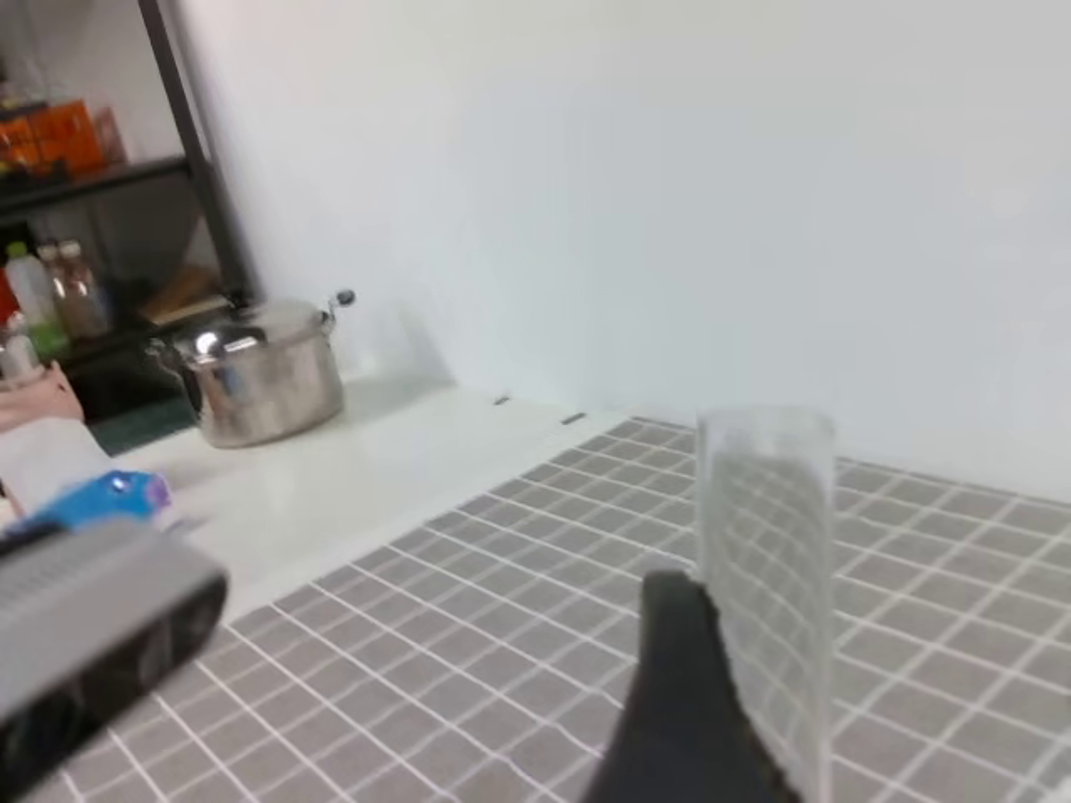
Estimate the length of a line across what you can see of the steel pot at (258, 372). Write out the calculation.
Actual span ≈ 18.4 cm
Edges: (248, 307), (277, 438)
Span in pixels = √((277 − 248)² + (438 − 307)²) = 134 px
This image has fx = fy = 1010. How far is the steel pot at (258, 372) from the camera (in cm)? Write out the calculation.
Distance from the camera = focal length × actual span / span in pixels = 1010 × 18.4 / 134 = 138.7 cm
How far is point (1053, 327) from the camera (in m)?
0.708
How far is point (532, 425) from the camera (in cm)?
114.6
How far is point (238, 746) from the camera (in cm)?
65.3
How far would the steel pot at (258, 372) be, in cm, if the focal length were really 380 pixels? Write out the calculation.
Distance from the camera = focal length × actual span / span in pixels = 380 × 18.4 / 134 = 52.2 cm
